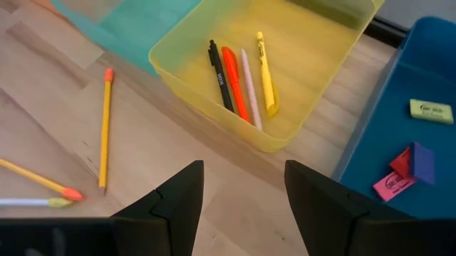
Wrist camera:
Q1. Measured horizontally, which side edge of the photo is a longer distance from the blue bin at (418, 77): right or left?
A1. Left.

Q2. Suppose a toy car drives from the blue bin at (418, 77) straight to the photo's left side. Does it have to cross the middle of the photo?
A2. Yes.

